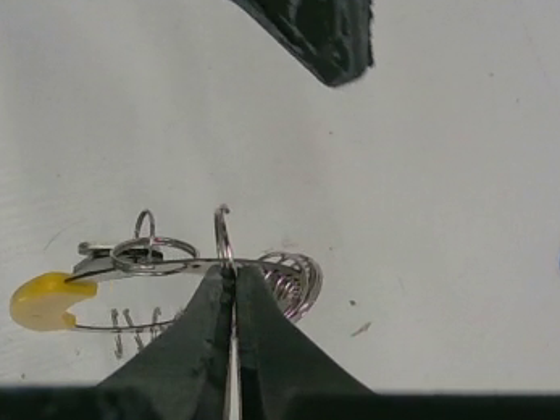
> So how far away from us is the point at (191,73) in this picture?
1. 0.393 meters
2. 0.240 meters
1
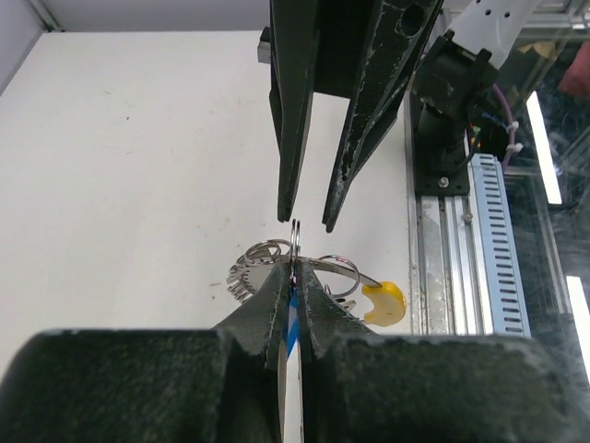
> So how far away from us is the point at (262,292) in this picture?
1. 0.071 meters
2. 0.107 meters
2
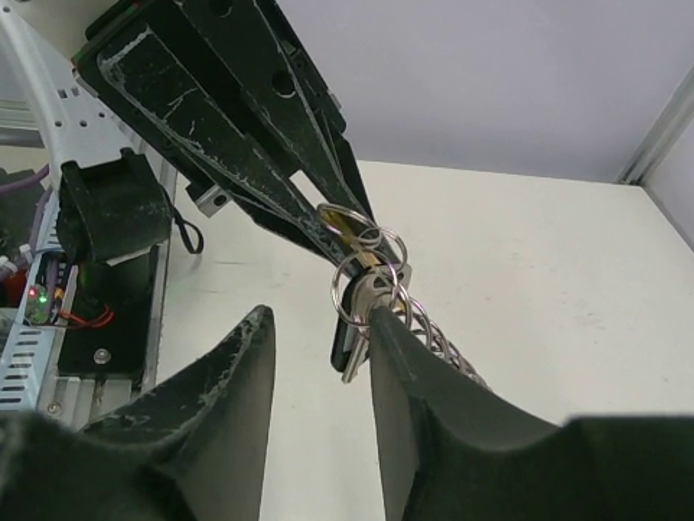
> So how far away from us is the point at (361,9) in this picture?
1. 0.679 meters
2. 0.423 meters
1
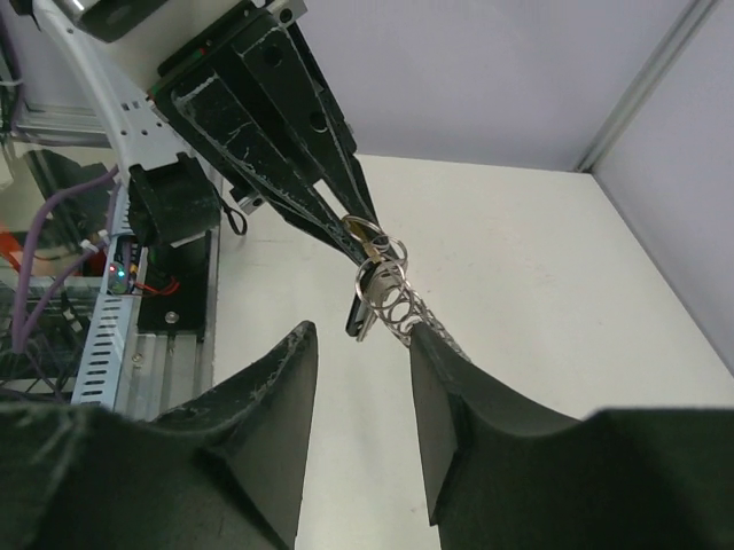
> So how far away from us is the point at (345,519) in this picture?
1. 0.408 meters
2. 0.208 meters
1
